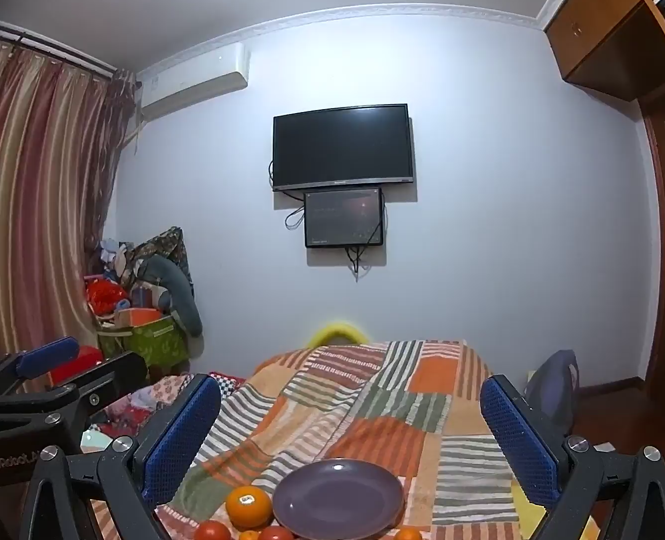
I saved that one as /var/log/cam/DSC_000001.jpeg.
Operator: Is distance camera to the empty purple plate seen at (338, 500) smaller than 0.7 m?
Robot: yes
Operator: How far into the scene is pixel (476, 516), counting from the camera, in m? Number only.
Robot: 0.290
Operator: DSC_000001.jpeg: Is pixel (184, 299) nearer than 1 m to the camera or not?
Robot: no
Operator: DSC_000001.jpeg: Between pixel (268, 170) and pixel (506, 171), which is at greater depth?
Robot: pixel (268, 170)
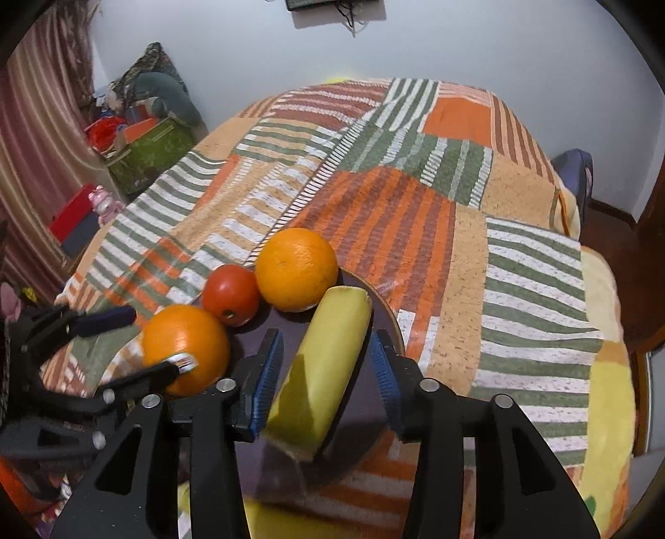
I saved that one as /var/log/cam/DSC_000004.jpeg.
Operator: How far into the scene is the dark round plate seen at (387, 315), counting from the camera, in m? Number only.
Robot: 0.170
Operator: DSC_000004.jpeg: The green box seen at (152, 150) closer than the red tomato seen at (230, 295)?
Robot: no
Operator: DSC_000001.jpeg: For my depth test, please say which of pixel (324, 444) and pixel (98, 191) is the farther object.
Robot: pixel (98, 191)
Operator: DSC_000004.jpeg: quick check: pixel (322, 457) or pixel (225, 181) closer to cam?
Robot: pixel (322, 457)
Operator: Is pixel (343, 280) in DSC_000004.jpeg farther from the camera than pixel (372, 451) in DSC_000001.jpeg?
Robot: no
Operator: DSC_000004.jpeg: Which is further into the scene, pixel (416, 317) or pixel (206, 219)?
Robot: pixel (206, 219)
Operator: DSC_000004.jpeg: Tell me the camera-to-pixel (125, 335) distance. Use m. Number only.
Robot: 0.211
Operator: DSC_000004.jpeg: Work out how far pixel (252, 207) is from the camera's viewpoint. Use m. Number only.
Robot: 0.274
